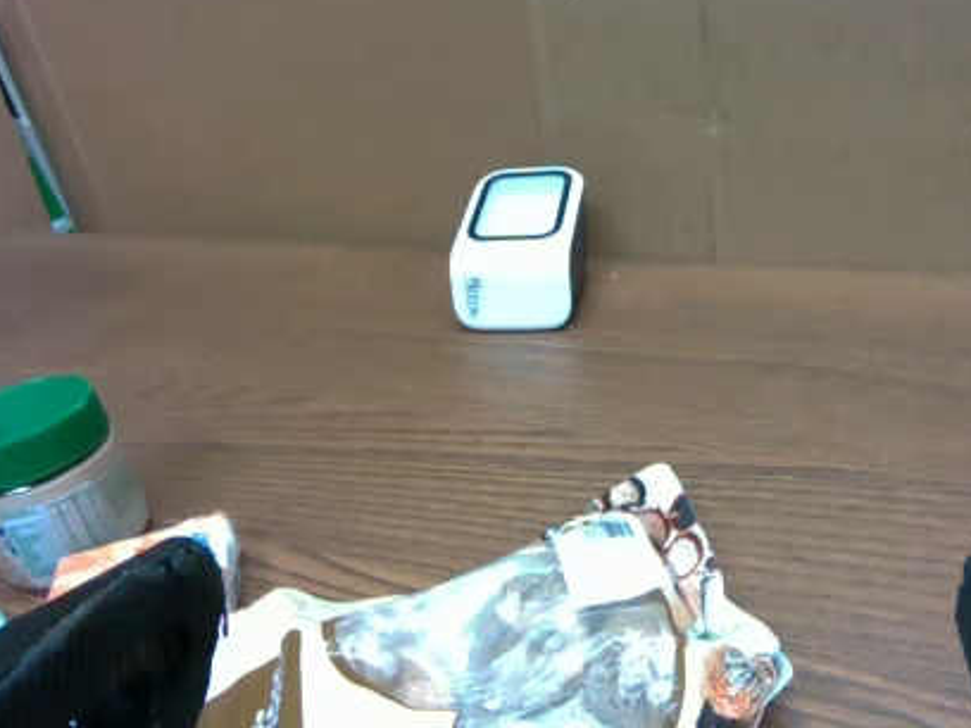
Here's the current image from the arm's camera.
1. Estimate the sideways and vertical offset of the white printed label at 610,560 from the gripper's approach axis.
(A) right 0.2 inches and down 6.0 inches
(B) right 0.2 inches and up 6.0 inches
A
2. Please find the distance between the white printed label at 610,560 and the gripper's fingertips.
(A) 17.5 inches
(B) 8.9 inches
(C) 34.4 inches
B
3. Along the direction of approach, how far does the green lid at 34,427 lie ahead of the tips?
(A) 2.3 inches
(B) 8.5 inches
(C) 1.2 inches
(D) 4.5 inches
B
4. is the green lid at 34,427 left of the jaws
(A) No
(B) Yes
B
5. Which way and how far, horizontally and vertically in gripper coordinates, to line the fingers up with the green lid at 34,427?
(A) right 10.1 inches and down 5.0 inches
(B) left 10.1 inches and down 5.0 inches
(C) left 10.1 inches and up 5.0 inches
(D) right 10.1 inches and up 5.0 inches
B
